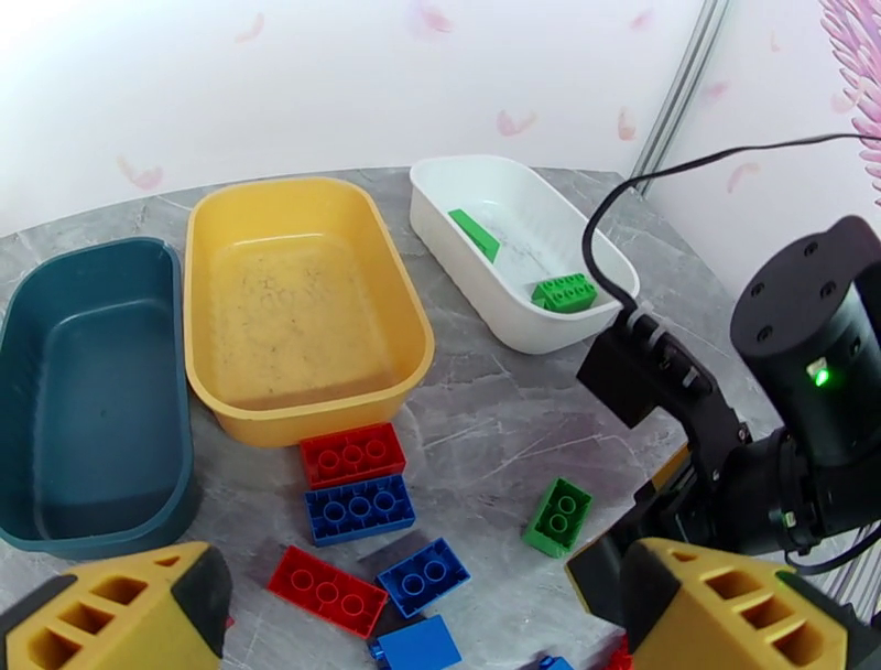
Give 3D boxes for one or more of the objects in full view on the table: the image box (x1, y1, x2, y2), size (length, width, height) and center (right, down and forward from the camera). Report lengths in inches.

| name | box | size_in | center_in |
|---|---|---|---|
| blue toy brick | [305, 475, 415, 547] | [2.5, 1.5, 0.9] | [-2.0, 4.4, 10.7] |
| red toy brick | [301, 423, 406, 490] | [2.6, 1.5, 0.9] | [-2.2, 3.3, 11.6] |
| yellow plastic bin | [184, 179, 434, 447] | [9.6, 6.5, 2.6] | [-4.5, -1.1, 13.7] |

